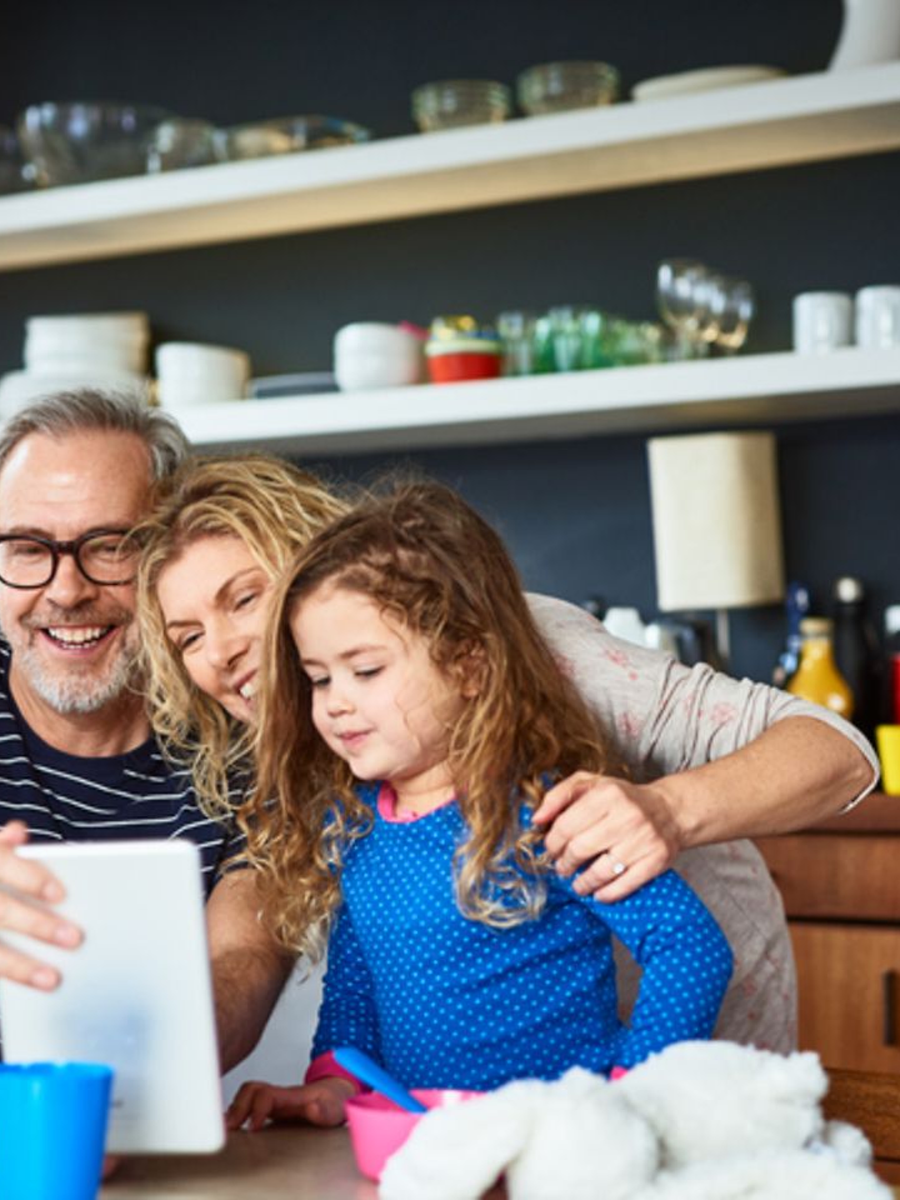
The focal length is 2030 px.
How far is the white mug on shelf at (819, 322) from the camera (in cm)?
365.0
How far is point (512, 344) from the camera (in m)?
3.959
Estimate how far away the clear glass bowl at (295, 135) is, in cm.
425.0
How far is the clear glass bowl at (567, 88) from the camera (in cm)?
394.3
